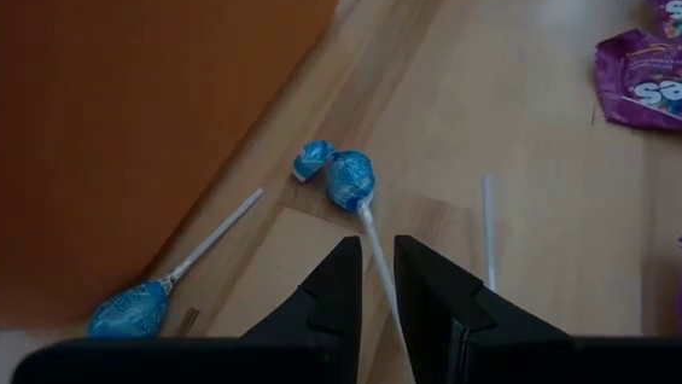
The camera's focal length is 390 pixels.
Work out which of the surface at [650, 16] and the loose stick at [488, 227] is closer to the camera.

The loose stick at [488, 227] is nearer.

